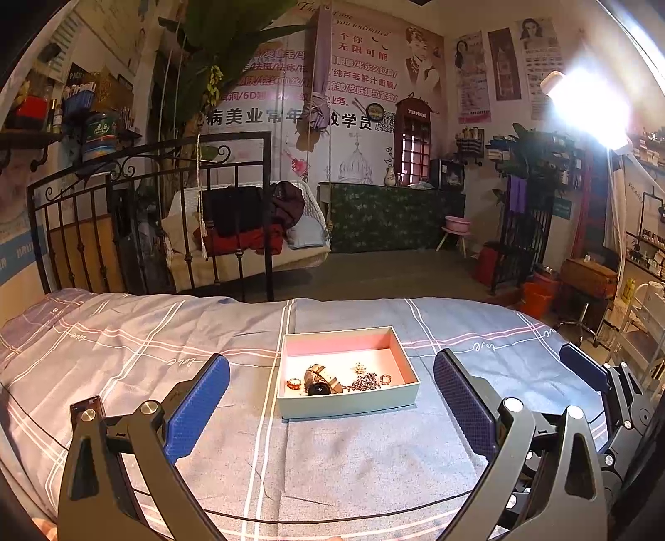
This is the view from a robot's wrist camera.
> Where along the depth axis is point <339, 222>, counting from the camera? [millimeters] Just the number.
2550
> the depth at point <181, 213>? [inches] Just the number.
59.7
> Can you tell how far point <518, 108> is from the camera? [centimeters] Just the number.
184.8
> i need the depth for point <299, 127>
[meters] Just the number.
2.423
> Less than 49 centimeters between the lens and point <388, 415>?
Yes.
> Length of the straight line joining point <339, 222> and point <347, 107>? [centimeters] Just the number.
144.7
